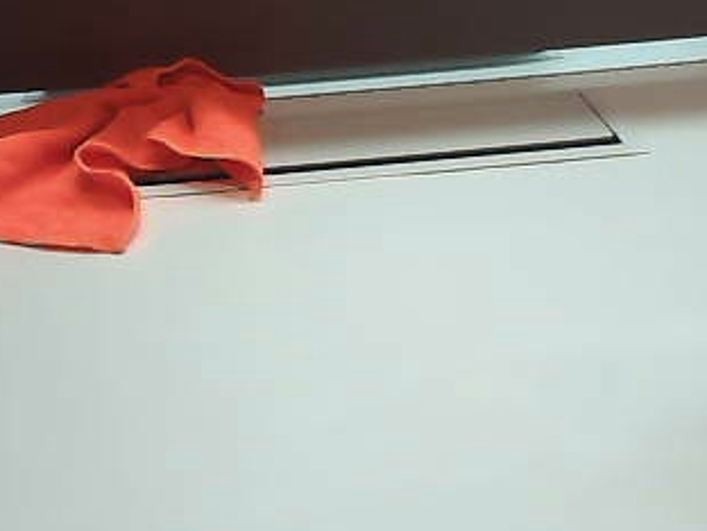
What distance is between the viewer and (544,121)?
2.128ft

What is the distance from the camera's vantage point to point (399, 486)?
35.3 centimetres

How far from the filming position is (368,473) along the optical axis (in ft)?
1.183

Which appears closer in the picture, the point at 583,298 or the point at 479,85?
the point at 583,298

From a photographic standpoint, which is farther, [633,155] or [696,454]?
[633,155]

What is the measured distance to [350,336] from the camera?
17.29 inches

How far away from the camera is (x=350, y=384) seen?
40.8cm

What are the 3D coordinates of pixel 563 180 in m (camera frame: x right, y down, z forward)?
(0.117, -0.047, 0.568)

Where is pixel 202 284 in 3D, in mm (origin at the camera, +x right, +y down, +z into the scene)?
(-71, 9, 490)

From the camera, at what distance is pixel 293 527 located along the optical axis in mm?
339

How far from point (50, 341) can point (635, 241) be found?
0.276 meters

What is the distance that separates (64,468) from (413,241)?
8.22 inches

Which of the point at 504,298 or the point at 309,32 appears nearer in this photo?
the point at 504,298

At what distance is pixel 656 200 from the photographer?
53.6 cm

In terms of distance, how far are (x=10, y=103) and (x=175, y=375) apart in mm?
347

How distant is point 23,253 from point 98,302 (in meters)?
0.076

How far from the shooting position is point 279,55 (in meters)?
0.693

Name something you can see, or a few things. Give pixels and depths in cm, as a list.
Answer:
- crumpled orange cloth [44, 155]: 59.8 cm
